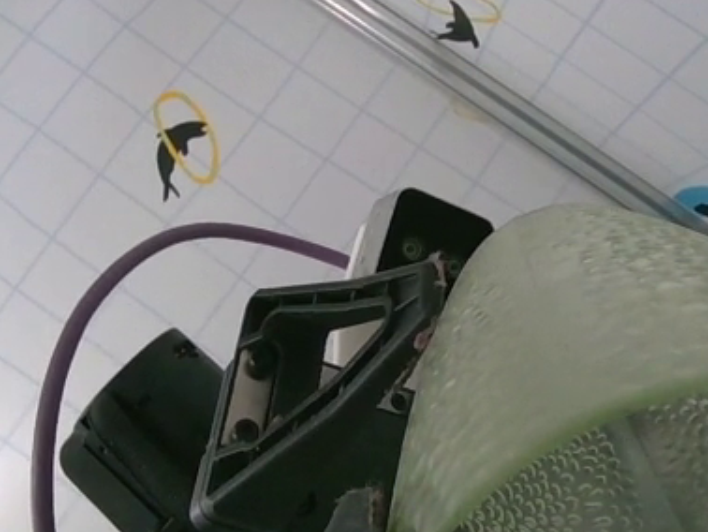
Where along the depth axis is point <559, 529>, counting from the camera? roughly 12.8 cm
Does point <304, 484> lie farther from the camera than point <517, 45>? no
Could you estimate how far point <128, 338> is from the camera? roughly 78.3 cm
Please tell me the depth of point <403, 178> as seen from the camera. roughly 82.3 cm
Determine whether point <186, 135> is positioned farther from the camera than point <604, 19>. yes
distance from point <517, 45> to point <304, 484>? roughly 64.1 cm
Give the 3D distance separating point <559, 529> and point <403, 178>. roughly 71.0 cm
